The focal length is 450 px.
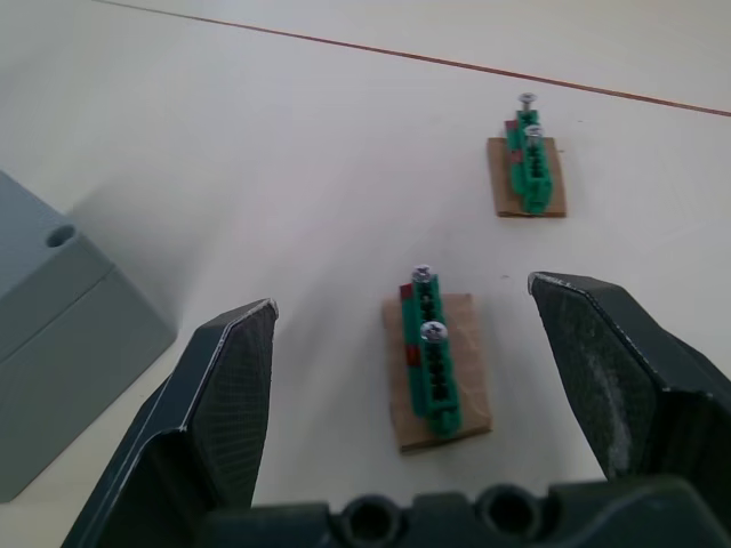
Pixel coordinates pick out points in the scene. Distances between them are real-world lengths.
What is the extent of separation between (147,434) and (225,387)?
14mm

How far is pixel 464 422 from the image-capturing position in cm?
12.0

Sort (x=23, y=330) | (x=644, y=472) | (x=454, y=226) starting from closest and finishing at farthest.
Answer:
(x=644, y=472) → (x=23, y=330) → (x=454, y=226)

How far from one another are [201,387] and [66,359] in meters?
0.09

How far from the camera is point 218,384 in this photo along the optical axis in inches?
2.71

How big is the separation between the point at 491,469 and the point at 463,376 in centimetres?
2.6

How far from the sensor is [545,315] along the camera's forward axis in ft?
0.33

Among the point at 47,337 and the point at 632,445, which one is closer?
the point at 632,445

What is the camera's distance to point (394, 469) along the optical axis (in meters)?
0.12

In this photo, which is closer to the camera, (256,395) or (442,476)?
(256,395)

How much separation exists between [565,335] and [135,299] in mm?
120

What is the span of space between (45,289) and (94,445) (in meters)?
0.06

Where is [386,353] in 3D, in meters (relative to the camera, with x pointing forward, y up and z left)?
(0.143, -0.026, -0.006)

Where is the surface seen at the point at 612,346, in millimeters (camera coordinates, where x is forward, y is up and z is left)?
(69, -12, -38)

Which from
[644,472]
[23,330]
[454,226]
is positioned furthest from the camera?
[454,226]

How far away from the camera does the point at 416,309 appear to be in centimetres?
13.1

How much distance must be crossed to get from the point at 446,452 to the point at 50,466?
0.399ft

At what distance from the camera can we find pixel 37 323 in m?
0.12

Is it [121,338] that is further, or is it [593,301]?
[121,338]

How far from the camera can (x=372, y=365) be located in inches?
5.54

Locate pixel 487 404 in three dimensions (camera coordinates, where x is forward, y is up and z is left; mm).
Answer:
(123, -37, -33)

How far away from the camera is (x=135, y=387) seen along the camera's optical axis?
14.9 cm

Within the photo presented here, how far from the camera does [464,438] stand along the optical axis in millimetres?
126
